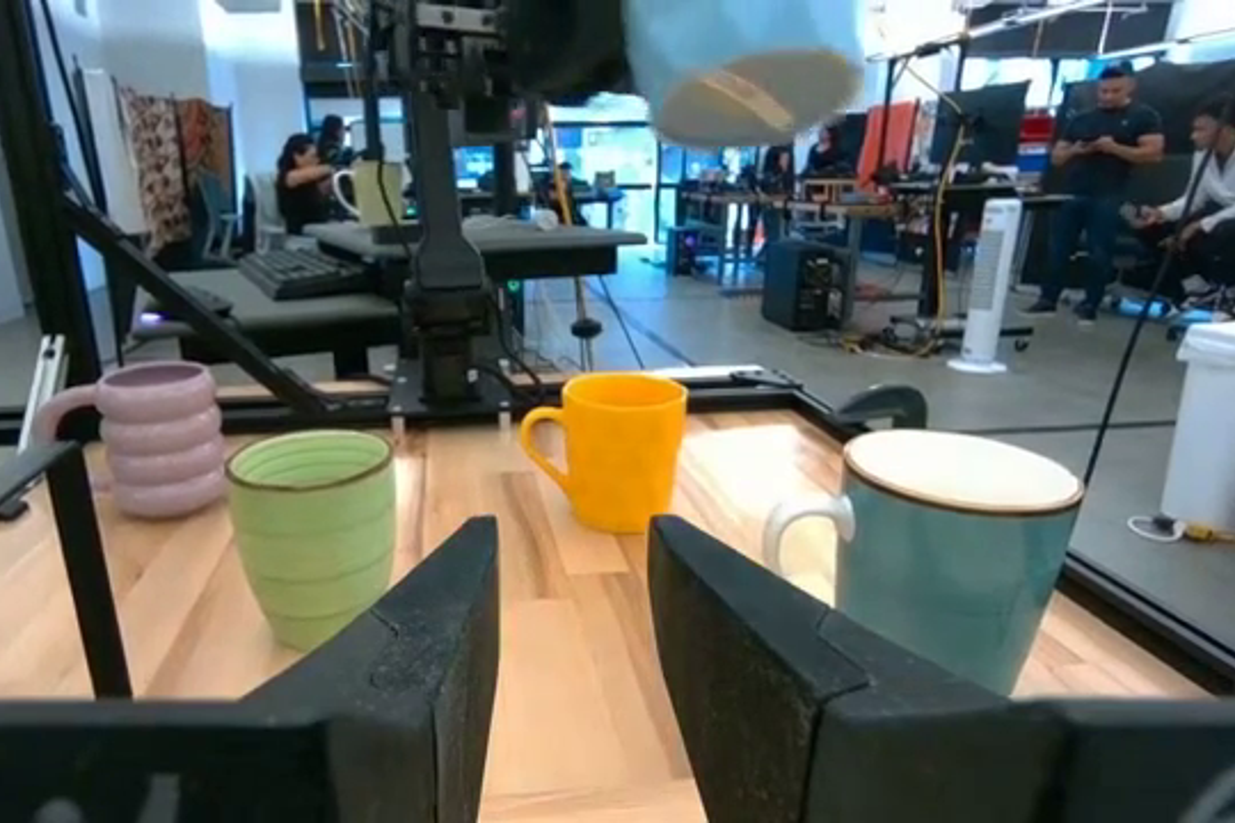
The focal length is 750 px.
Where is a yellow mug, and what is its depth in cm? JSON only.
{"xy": [620, 414], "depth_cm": 50.1}
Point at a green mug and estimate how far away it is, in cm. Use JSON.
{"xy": [312, 501], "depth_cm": 36.3}
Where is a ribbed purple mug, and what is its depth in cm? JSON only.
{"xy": [154, 398], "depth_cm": 53.4}
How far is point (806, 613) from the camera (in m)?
0.074
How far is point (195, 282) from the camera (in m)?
1.289
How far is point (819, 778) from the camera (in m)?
0.060
